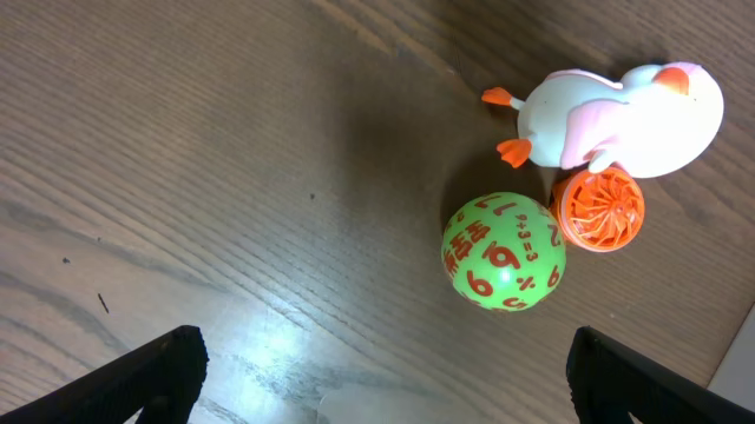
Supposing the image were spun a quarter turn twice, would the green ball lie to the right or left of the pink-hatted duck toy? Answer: Right
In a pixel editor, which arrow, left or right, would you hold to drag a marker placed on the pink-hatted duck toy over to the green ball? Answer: Left
